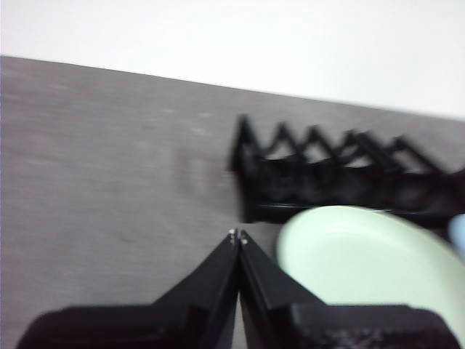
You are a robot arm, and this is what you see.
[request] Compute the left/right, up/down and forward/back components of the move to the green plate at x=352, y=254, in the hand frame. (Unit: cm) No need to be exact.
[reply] Head 12 cm to the right, 13 cm down and 18 cm forward.
